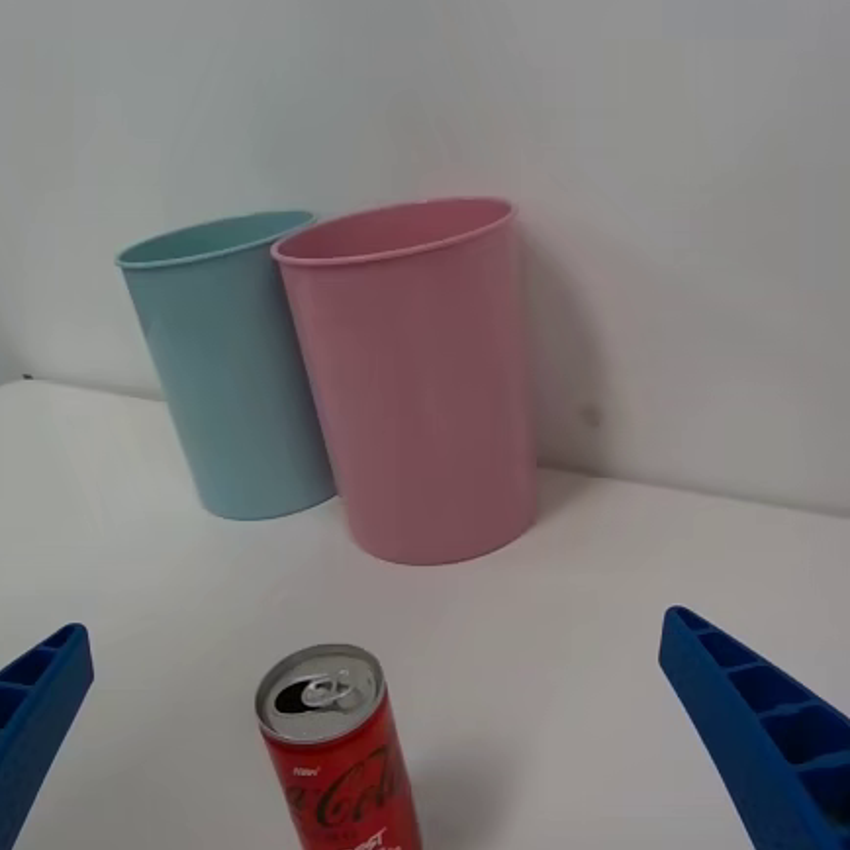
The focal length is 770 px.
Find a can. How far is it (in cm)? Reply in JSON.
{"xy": [337, 802], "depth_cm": 29.1}
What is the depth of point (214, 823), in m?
0.371
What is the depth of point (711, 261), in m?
0.484
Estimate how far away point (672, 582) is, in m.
0.472
